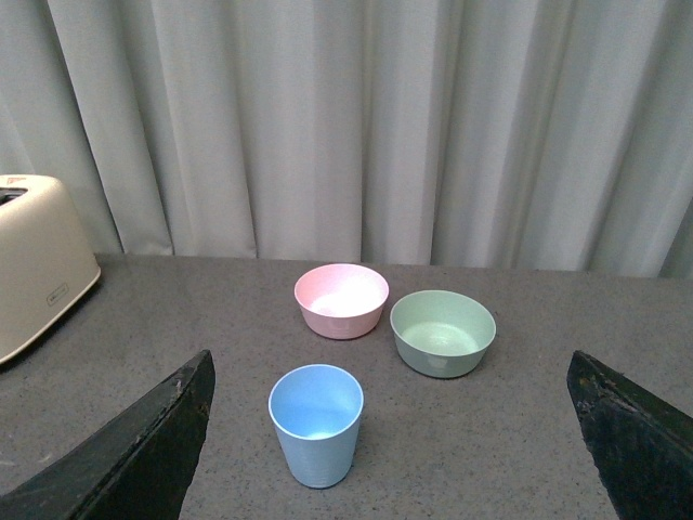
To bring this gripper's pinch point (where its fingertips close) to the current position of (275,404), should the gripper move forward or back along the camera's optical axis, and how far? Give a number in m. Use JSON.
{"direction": "forward", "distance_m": 0.253}

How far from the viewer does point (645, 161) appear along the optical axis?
61.6cm

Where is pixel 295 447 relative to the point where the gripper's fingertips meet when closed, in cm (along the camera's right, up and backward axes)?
(-4.8, -11.8, -22.9)

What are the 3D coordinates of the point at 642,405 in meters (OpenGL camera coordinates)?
(0.054, -0.026, -0.078)

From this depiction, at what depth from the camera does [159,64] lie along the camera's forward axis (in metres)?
0.560

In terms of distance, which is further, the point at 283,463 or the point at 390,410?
the point at 390,410

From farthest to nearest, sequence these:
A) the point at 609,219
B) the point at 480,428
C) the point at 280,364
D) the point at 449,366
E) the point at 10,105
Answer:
the point at 609,219 > the point at 10,105 > the point at 280,364 > the point at 449,366 > the point at 480,428

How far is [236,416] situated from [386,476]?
15.9 cm

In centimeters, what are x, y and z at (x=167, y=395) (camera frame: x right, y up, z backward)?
(-3.4, -2.5, -8.2)

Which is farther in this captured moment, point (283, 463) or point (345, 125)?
point (345, 125)

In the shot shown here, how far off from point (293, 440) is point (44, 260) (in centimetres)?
41.1

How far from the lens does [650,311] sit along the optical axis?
1.914ft

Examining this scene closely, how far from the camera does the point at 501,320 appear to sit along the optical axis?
1.855ft

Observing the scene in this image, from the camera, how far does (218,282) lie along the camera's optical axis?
642 millimetres

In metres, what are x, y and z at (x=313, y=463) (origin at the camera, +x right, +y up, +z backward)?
(-0.027, -0.156, -0.339)

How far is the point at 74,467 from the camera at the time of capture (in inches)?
2.57

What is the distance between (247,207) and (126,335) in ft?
0.821

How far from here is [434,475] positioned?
378 mm

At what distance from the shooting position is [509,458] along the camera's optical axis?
0.390 metres

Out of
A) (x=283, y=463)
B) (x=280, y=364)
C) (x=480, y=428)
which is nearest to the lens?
(x=283, y=463)

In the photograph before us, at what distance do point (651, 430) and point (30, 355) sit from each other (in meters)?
0.615

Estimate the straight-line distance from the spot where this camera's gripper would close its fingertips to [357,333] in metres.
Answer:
0.429

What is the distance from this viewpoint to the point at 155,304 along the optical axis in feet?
1.952

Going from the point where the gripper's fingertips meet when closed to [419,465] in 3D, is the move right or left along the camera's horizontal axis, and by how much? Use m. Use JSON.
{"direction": "right", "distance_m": 0.057}

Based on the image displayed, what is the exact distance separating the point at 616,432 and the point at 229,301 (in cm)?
56.0

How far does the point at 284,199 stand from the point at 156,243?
0.232m

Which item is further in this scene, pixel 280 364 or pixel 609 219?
pixel 609 219
